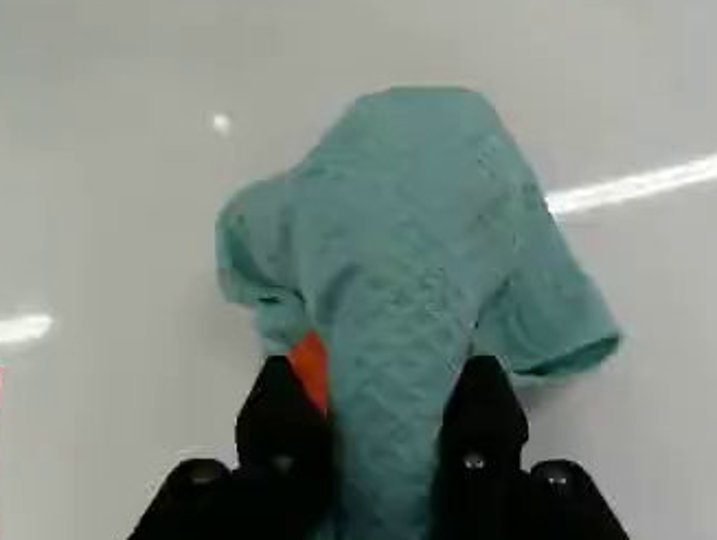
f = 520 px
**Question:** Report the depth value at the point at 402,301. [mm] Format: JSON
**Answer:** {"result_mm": 121}

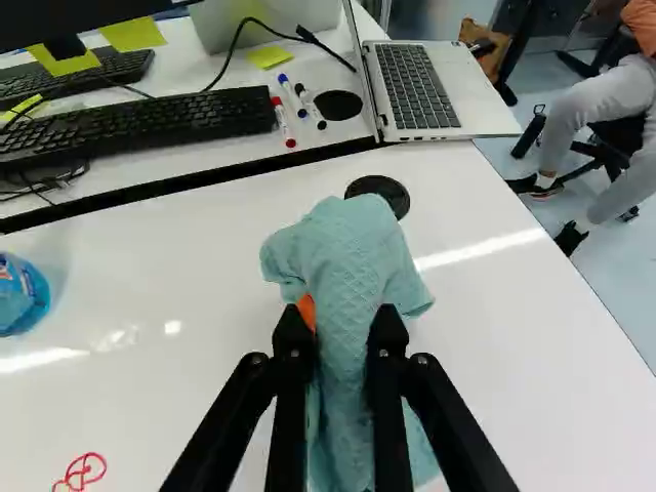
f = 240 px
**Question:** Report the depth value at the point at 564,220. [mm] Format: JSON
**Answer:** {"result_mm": 1247}

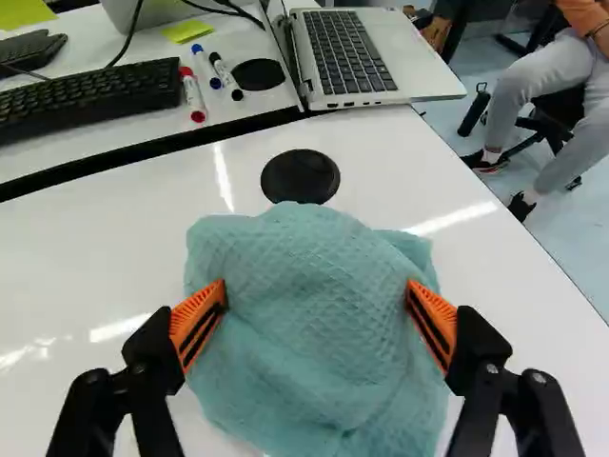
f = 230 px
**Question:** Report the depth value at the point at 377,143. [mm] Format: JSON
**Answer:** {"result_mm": 285}

